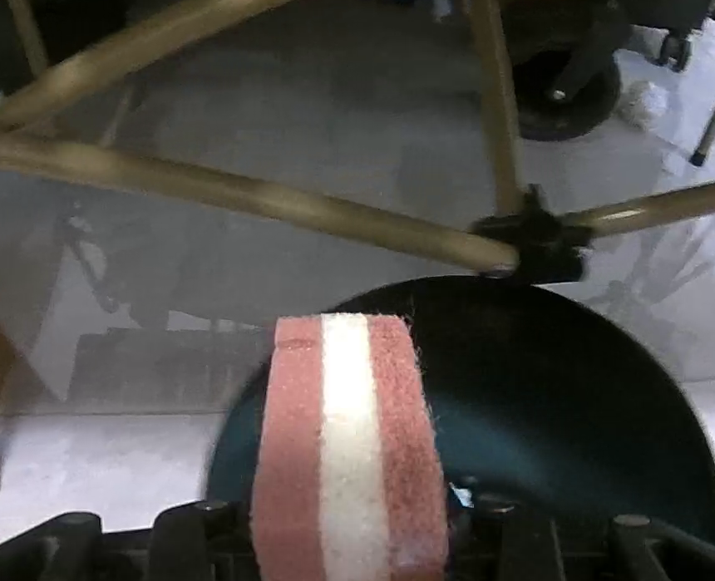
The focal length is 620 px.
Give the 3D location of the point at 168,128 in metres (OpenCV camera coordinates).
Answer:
(-0.250, -0.217, 0.779)

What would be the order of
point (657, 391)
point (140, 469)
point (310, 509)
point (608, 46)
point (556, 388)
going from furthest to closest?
point (608, 46) → point (140, 469) → point (556, 388) → point (657, 391) → point (310, 509)

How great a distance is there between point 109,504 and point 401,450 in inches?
18.77

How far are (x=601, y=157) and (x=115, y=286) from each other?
2.016 feet

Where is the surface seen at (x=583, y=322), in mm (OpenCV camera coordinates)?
(106, 14, 279)

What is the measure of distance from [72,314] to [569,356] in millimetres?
515

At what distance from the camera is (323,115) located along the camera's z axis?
79.2 cm

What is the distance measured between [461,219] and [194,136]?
14.10 inches

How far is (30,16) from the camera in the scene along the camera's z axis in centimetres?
54.9

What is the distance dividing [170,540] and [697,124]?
0.96m

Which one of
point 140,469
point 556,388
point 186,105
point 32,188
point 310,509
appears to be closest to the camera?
point 310,509

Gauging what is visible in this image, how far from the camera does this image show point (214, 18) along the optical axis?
0.16m

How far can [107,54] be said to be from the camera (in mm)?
173

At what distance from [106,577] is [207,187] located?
0.480 feet

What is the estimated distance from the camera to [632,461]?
10.98 inches

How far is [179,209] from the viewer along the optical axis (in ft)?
2.27

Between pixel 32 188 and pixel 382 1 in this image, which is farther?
pixel 382 1

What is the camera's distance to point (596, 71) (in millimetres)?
662

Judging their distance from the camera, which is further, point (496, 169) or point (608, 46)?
point (608, 46)

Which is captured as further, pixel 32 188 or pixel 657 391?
pixel 32 188

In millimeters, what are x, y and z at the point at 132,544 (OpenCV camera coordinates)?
(-37, 41, 91)

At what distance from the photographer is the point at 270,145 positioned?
2.477 feet

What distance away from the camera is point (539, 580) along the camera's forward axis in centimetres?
7.5
